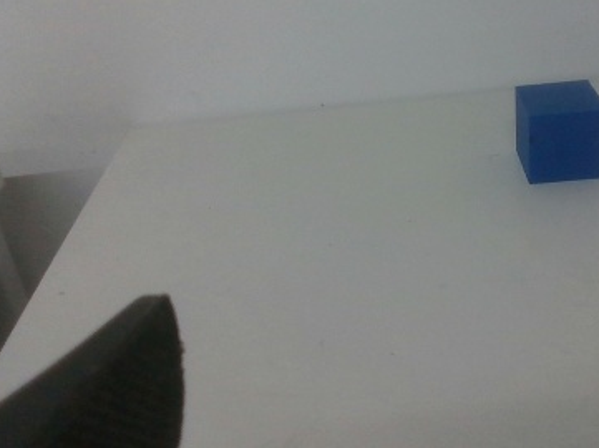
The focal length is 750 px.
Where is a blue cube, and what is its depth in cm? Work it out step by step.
Location: (563, 115)
Endpoints: (558, 84), (565, 180)
Size in pixels = sqrt((565 - 558)**2 + (180 - 84)**2) = 96 px
Physical size ~ 6.6 cm
Distance from the camera = focal length * physical size / size in pixels = 750 * 6.6 / 96 = 51.6 cm
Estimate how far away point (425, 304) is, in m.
0.40
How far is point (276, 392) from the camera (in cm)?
34.9
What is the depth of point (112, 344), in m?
0.10
